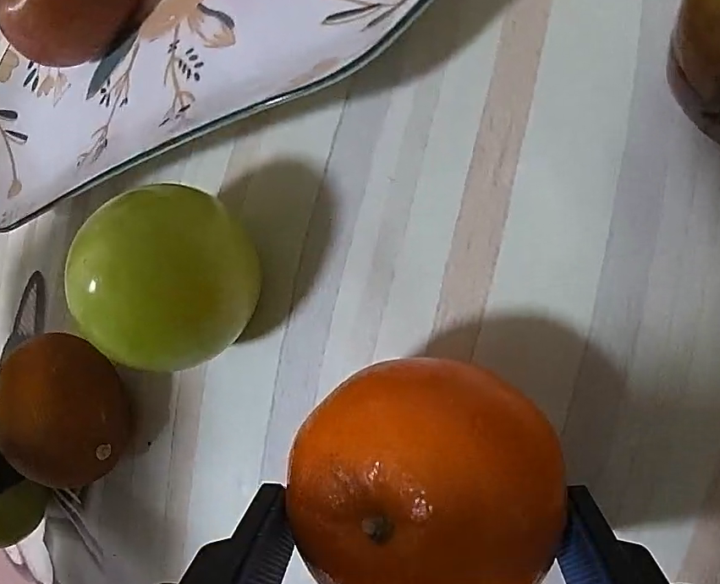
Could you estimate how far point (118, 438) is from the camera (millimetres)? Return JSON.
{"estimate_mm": 166}
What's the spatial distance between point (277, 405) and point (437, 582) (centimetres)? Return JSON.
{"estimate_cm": 8.5}
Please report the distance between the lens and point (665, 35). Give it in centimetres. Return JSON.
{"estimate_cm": 11.9}
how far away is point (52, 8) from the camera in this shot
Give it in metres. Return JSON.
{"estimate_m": 0.167}
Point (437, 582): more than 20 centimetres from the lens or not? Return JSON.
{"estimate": false}
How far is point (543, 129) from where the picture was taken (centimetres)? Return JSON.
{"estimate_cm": 13.2}
